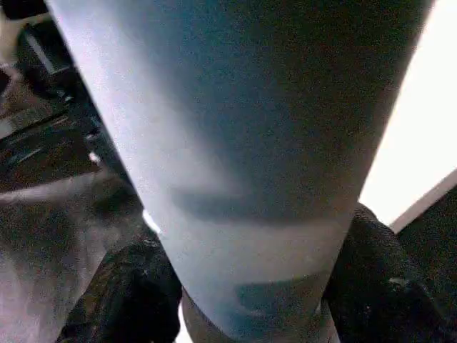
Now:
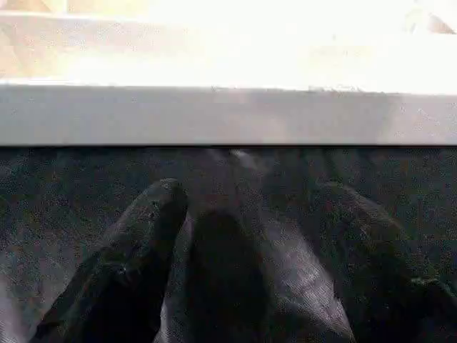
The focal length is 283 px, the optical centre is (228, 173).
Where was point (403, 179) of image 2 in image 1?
out of view
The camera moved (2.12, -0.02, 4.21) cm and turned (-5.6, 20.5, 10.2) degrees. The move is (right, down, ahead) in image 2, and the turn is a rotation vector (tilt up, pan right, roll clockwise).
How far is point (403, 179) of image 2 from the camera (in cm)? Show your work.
Match in image 1: out of view, so can't triangulate
Depth by eye: about 16.2 cm
